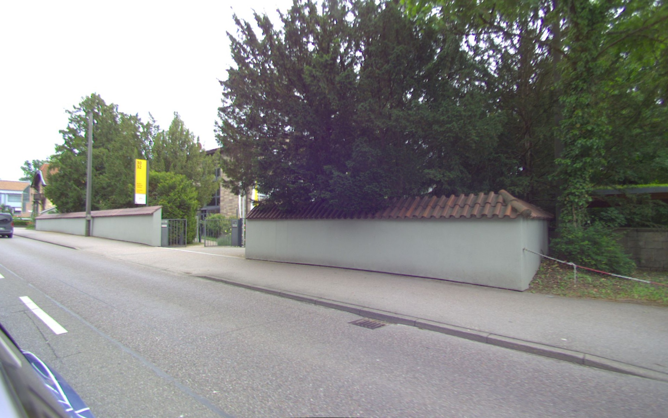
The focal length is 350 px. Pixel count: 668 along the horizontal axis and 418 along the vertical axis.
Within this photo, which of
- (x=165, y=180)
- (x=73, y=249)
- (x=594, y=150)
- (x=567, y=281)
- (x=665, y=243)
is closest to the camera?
(x=567, y=281)

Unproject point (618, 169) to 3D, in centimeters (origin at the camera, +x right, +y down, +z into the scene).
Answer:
(787, -102, 945)

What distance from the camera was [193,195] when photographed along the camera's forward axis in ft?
73.6

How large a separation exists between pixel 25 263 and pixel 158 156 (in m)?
14.0

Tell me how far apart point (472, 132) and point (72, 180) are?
37269 mm

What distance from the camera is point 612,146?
9.89 m

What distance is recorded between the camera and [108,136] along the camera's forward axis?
114ft

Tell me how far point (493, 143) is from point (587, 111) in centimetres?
356

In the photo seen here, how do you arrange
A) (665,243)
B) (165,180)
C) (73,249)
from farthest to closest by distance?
1. (165,180)
2. (73,249)
3. (665,243)

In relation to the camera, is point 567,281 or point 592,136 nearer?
point 567,281

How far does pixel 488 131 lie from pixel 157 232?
1725 cm

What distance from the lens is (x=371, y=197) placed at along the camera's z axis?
8.83 meters

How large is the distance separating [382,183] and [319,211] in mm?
2812

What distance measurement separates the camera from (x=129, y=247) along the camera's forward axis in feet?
61.4

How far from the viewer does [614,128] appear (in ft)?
29.6

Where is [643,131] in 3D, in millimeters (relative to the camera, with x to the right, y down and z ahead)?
(9250, -2188, 10199)

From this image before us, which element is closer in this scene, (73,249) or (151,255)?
(151,255)

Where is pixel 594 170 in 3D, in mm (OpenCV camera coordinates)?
(7193, -992, 9415)

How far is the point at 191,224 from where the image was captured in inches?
913

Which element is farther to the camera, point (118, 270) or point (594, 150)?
point (118, 270)

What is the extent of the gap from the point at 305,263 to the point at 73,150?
1497 inches

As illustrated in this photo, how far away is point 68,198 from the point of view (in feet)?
107

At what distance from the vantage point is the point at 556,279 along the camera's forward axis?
8227 mm
